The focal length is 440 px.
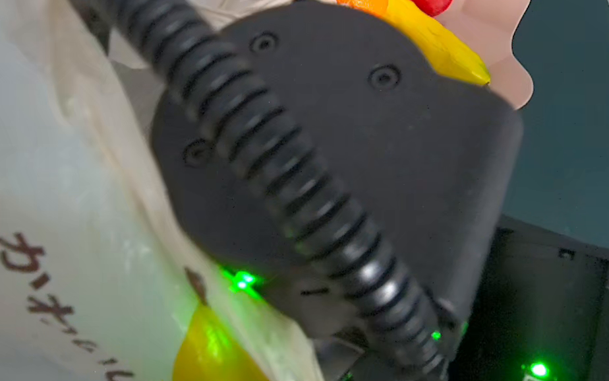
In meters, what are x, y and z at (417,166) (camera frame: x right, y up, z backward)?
(0.020, 0.004, -0.078)

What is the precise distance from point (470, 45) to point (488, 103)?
33.8 centimetres

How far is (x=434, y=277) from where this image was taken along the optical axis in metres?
0.068

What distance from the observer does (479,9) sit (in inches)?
15.30

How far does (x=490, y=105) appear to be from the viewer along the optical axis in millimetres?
81

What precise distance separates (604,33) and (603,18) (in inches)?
0.76

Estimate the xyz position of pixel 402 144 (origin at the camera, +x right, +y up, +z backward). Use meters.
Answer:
(0.018, 0.008, -0.081)

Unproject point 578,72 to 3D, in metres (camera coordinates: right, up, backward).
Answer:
(0.311, 0.123, -0.493)

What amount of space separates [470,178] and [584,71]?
1.739ft

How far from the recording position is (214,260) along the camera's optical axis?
0.081 meters

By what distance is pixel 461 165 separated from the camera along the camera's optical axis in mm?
76

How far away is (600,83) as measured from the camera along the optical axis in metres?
0.508

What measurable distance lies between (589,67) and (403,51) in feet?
1.731

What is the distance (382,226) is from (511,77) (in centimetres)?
34.1

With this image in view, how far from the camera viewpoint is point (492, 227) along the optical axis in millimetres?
74

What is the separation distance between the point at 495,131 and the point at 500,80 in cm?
32.2

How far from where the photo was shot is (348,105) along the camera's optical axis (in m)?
0.088

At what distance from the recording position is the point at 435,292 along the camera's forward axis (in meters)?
0.067
